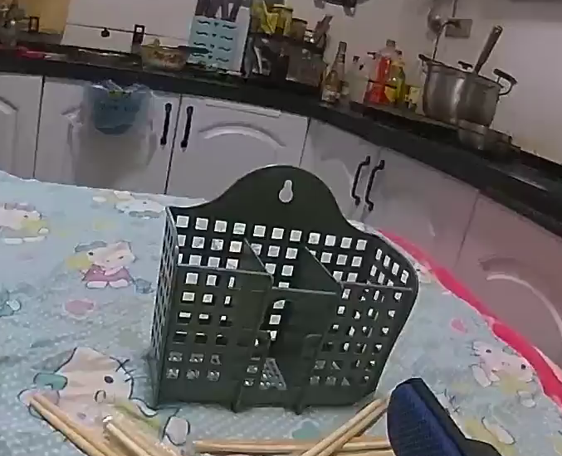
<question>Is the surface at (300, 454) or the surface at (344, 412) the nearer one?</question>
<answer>the surface at (300, 454)</answer>
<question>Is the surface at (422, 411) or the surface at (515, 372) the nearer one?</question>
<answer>the surface at (422, 411)</answer>
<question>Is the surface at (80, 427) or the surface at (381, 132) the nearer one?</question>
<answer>the surface at (80, 427)</answer>
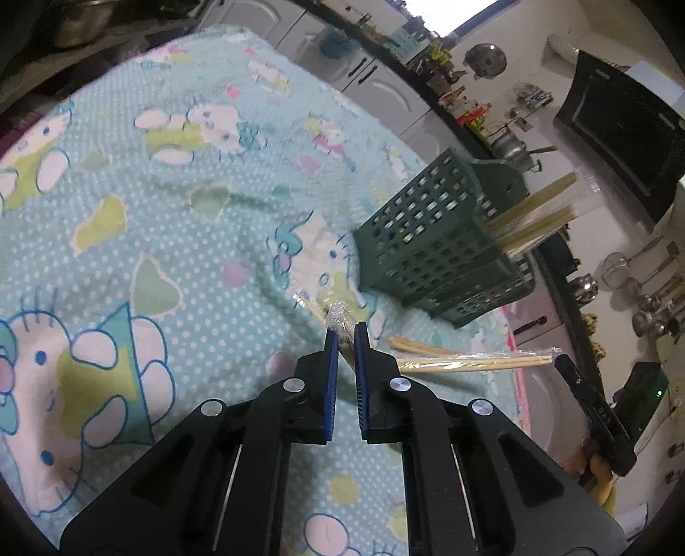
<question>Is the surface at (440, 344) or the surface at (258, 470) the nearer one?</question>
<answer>the surface at (258, 470)</answer>
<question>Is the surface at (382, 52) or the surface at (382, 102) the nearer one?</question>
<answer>the surface at (382, 52)</answer>
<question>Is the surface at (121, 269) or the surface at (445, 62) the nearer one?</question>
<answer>the surface at (121, 269)</answer>
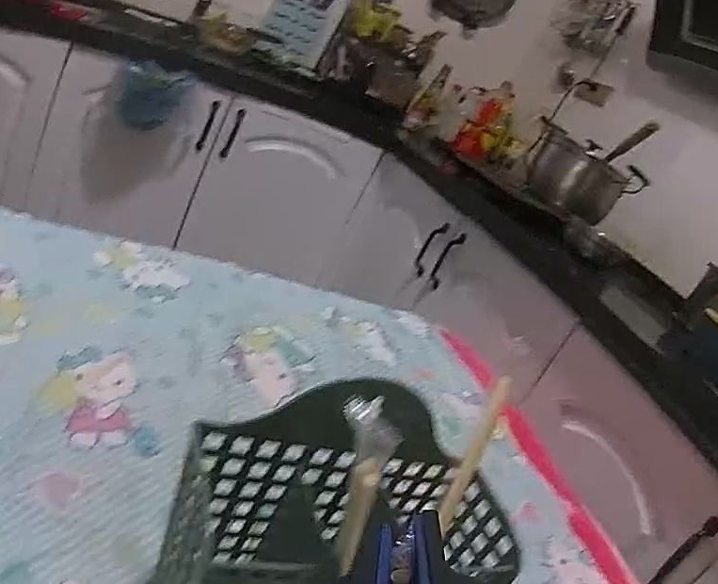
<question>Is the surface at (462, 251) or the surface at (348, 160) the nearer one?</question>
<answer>the surface at (462, 251)</answer>
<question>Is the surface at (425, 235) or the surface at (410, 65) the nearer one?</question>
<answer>the surface at (425, 235)</answer>
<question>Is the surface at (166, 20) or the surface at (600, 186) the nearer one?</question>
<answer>the surface at (600, 186)</answer>
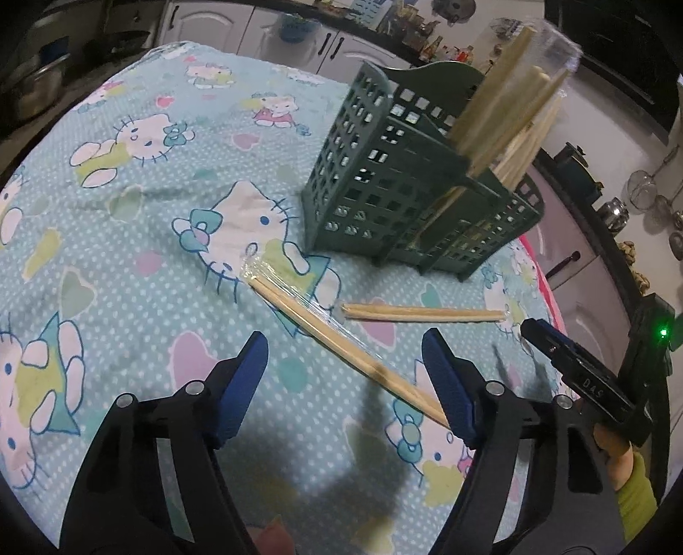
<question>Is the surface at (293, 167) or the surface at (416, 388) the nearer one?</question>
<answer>the surface at (416, 388)</answer>
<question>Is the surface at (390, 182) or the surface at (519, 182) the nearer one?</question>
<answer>the surface at (390, 182)</answer>
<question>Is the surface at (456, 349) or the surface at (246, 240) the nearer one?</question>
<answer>the surface at (246, 240)</answer>
